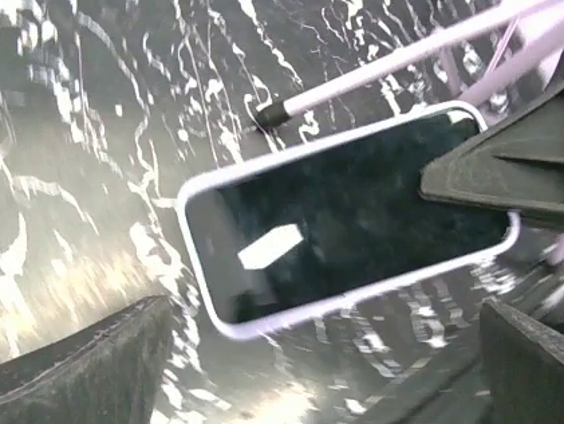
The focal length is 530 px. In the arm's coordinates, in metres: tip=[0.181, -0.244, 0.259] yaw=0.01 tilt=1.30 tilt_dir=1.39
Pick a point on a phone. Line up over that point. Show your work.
Phone: pixel (303, 231)
Spot straight below the gripper: (121, 388)
Offset right in the picture ≈ 0.033 m
Offset up in the picture ≈ 0.057 m
Picture right, in the arm's axes = (cos(yaw), sin(yaw)) = (cos(0.01), sin(0.01)) = (1.000, 0.010)
Picture up, in the arm's axes = (-sin(yaw), cos(yaw)) = (-0.010, 1.000)
Move = offset right × picture right + offset up × picture up = 0.033 × (1.000, 0.010) + 0.057 × (-0.010, 1.000) = (0.032, 0.057) m
Target = tip + move = (0.181, -0.244) + (0.032, 0.057) = (0.213, -0.187) m
Distance to move = √(0.032² + 0.057²) = 0.065 m
Lined up to begin with (within 0.02 m)? 0.065 ≥ 0.02, so no
